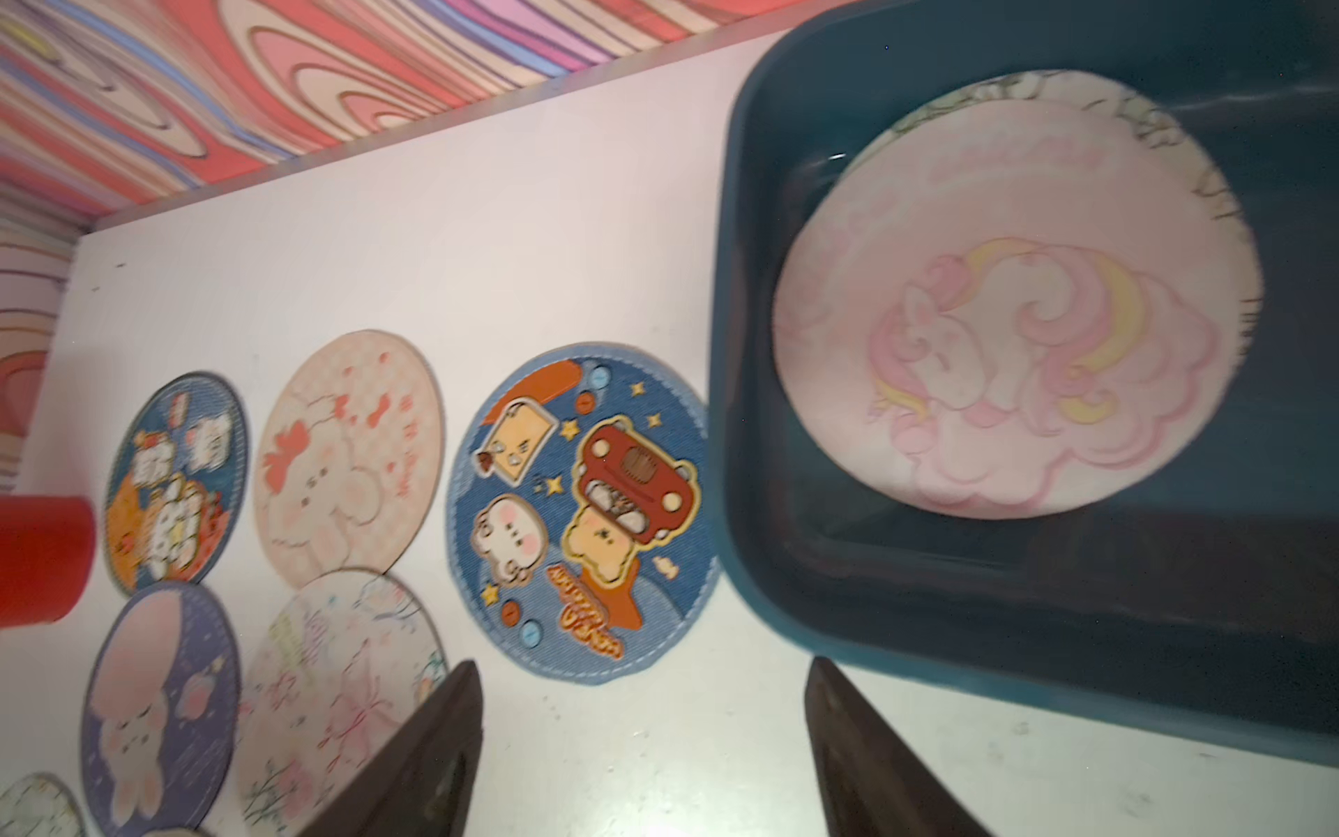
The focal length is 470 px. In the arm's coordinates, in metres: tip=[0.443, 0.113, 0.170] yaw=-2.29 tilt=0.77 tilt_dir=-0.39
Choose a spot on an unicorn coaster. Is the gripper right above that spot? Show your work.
Unicorn coaster: at (999, 305)
Going straight down, the gripper lands at: (741, 603)
Offset right in the image: about 0.126 m
Offset up in the image: about 0.128 m
Image right, in the arm's axes = (cos(yaw), sin(yaw)) = (cos(-2.29), sin(-2.29)) = (-0.659, -0.752)
Image up, in the arm's axes = (-sin(yaw), cos(yaw)) = (0.752, -0.659)
Move = offset right * image right + offset up * image up = 0.126 * (-0.659, -0.752) + 0.128 * (0.752, -0.659) = (0.013, -0.179) m
Goal = tip + move = (0.443, 0.113) + (0.013, -0.179) = (0.456, -0.066) m
Distance to move = sqrt(0.013^2 + (-0.179)^2) = 0.179 m
Lined up (within 0.02 m)? 0.179 >= 0.02, so no
